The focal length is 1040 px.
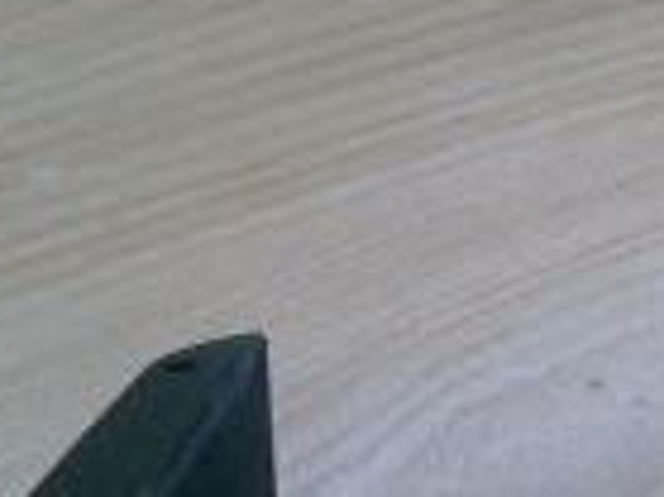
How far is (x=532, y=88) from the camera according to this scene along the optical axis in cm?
18.1

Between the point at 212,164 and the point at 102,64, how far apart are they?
29 millimetres

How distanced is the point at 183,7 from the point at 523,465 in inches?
4.13

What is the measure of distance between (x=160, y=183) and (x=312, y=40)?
43mm

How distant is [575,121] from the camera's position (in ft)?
0.579

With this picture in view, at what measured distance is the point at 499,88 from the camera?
0.594 ft

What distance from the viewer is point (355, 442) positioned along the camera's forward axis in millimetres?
134

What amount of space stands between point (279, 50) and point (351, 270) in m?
0.050

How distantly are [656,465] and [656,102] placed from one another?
0.075 m

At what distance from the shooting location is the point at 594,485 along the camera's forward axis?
0.130m

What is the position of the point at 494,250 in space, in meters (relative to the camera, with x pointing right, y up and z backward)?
(0.025, 0.000, -0.157)

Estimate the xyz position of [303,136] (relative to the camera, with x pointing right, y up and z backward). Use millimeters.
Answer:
(-4, 18, -171)

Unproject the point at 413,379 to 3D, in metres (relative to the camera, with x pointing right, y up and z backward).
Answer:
(0.011, -0.018, -0.140)

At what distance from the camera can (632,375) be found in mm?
142

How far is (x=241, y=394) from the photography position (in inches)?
3.55

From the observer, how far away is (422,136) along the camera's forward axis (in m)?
0.172

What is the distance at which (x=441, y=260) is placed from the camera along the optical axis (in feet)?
0.508

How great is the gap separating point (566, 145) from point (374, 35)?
0.041 metres
